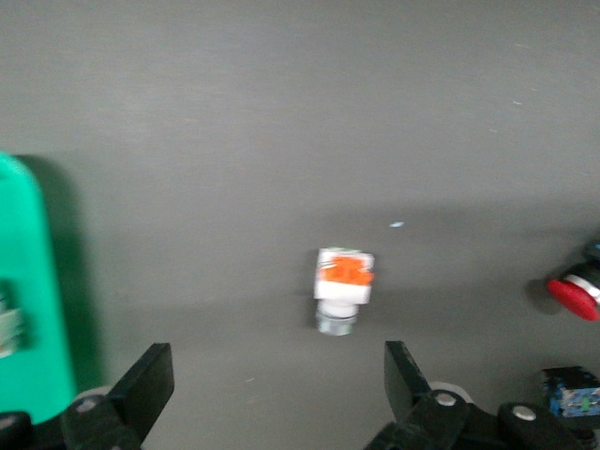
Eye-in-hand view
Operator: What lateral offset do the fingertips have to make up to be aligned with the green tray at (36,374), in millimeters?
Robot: My estimate is 225 millimeters to the left.
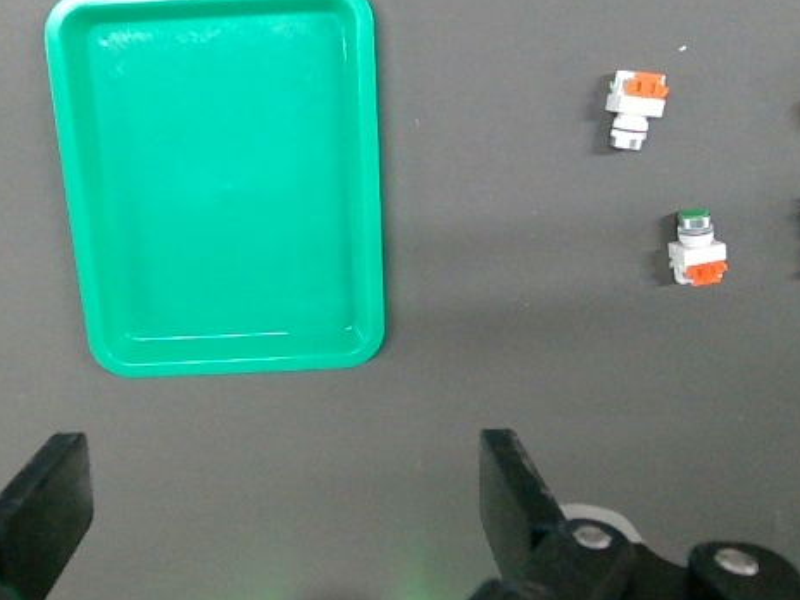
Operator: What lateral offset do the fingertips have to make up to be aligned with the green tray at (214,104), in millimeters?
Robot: My estimate is 88 millimeters to the left.
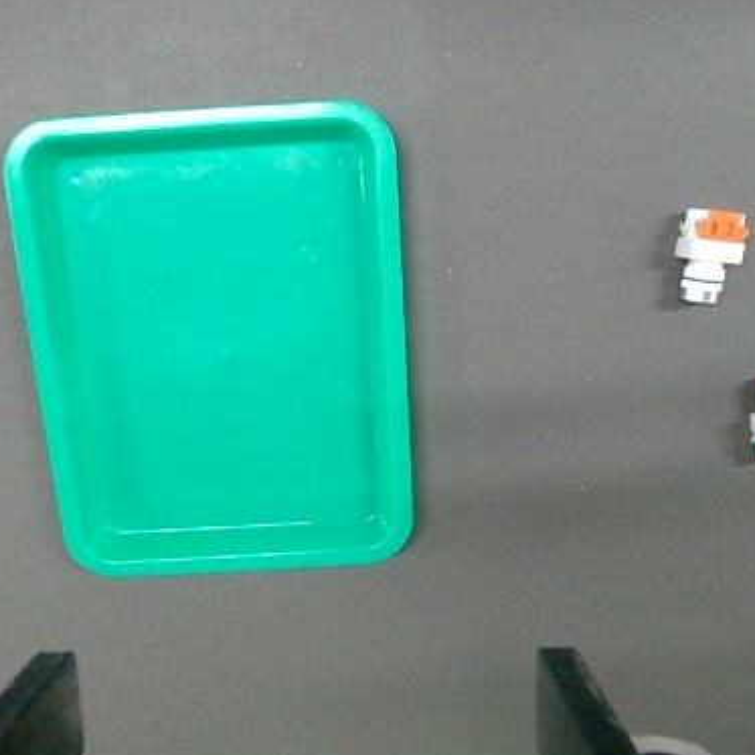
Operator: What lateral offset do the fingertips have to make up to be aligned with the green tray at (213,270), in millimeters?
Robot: My estimate is 96 millimeters to the left.
